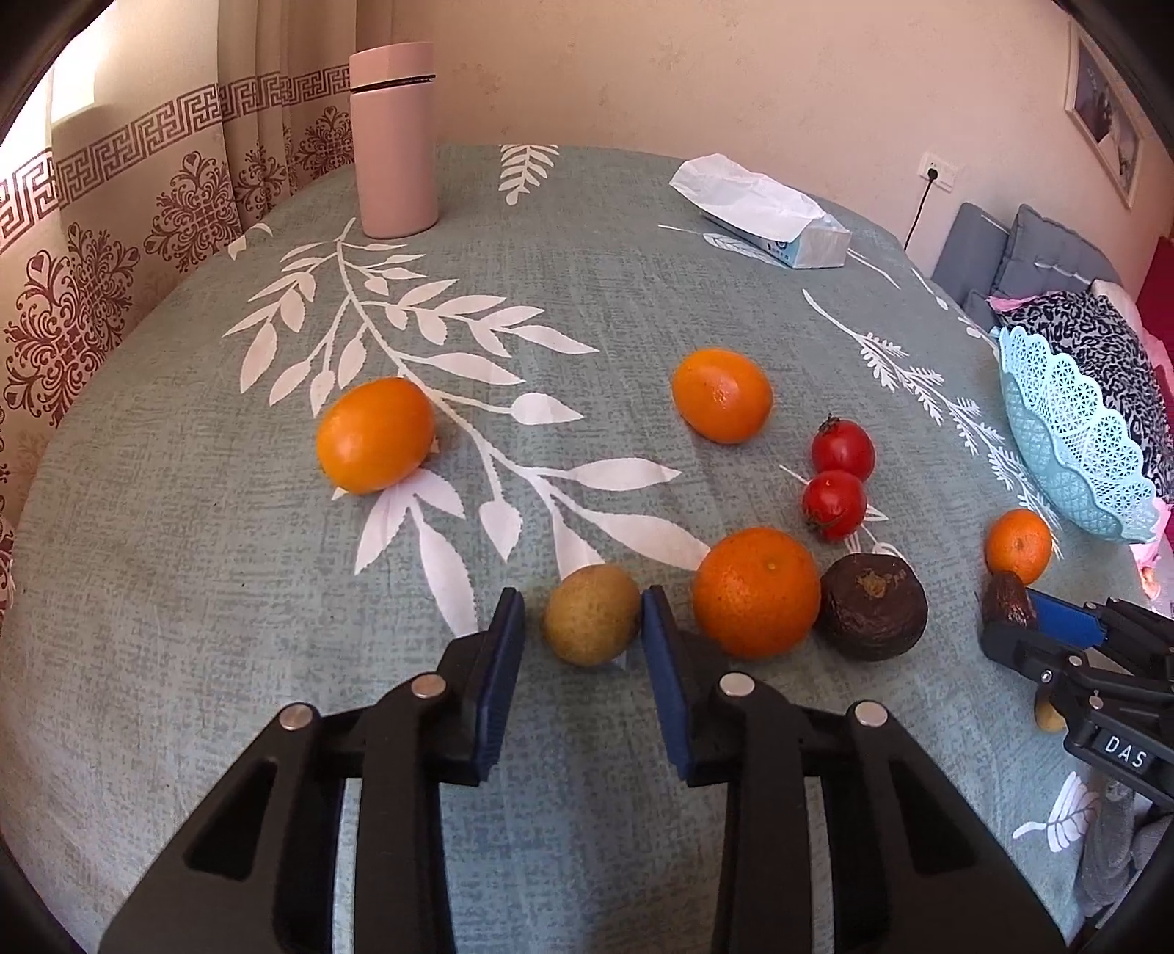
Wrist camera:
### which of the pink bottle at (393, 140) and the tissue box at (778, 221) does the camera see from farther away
Probably the tissue box.

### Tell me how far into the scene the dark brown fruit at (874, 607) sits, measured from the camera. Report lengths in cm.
Roughly 11.7 cm from the viewpoint.

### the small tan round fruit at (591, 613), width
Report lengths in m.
0.028 m or so.

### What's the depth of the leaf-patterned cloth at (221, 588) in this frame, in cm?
The leaf-patterned cloth at (221, 588) sits about 11.7 cm away.

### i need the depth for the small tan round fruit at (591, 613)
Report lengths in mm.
The camera is 112 mm from the small tan round fruit at (591, 613).

